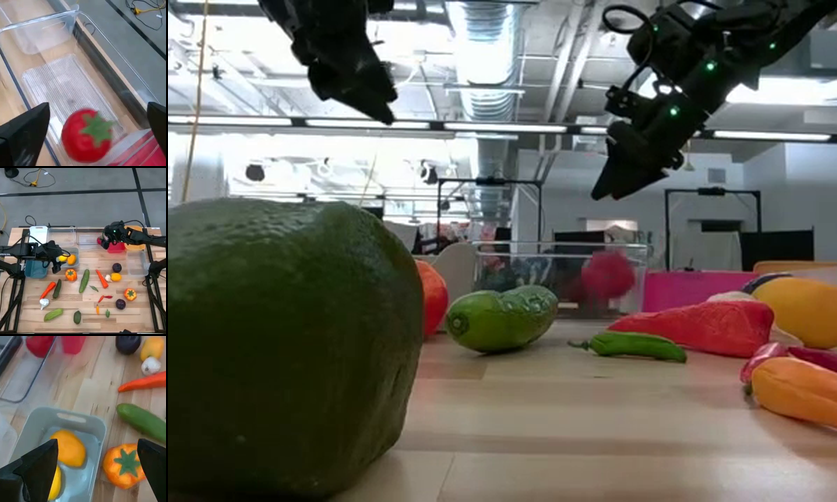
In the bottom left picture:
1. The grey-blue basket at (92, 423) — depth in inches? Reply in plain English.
Judging by eye, the grey-blue basket at (92, 423) is 11.0in from the camera.
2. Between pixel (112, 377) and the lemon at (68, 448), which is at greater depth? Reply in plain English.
Comparing how far pixel (112, 377) and the lemon at (68, 448) are from the camera, the farther is pixel (112, 377).
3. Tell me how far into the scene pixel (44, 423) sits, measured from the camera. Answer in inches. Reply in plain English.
Pixel (44, 423) is at a depth of 12.2in.
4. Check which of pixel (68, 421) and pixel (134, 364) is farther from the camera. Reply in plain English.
Comparing pixel (68, 421) with pixel (134, 364), the object at greater depth is pixel (134, 364).
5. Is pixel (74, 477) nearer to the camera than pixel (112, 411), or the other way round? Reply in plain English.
Of pixel (112, 411) and pixel (74, 477), the lower depth value goes to pixel (74, 477).
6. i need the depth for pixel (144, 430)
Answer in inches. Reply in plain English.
The camera is separated from pixel (144, 430) by 11.9in.
